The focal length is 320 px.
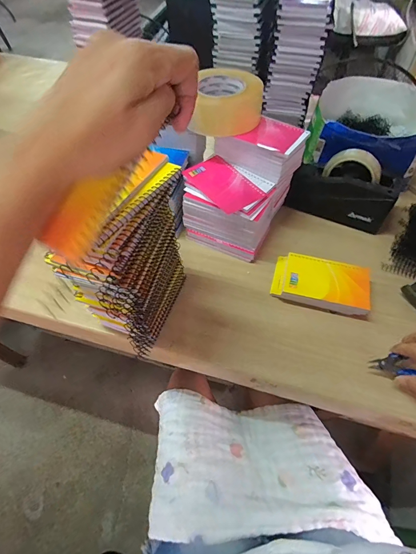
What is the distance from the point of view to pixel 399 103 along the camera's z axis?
70.9 cm

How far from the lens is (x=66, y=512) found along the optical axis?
1125 mm

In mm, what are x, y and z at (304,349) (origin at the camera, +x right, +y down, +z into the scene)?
(146, 109, 479)

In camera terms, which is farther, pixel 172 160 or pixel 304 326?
pixel 172 160

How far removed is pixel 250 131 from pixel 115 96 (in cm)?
41.3

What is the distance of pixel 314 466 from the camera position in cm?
52.3

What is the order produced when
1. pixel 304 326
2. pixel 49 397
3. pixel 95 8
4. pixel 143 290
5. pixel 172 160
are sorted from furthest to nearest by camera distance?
1. pixel 49 397
2. pixel 95 8
3. pixel 172 160
4. pixel 304 326
5. pixel 143 290

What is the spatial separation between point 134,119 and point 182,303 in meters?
0.358

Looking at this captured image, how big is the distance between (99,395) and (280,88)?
4.170ft

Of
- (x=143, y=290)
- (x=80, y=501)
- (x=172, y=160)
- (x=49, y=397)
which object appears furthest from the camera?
(x=49, y=397)

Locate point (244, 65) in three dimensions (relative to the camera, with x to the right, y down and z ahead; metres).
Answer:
(0.074, -0.426, 0.640)

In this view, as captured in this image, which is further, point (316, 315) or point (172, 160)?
point (172, 160)

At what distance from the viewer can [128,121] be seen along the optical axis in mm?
171

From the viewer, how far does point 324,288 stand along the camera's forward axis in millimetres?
497

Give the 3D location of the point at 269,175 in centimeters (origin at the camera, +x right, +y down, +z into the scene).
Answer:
(10.1, -16.7, 52.2)

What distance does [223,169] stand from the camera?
55.4 centimetres

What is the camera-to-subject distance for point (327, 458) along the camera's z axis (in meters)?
0.532

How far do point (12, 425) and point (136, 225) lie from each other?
54.71 inches

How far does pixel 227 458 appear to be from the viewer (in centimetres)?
55.4

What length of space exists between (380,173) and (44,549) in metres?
1.486

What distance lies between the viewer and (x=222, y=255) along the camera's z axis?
0.587 meters

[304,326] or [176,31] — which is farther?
[176,31]

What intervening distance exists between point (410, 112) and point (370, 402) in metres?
0.639
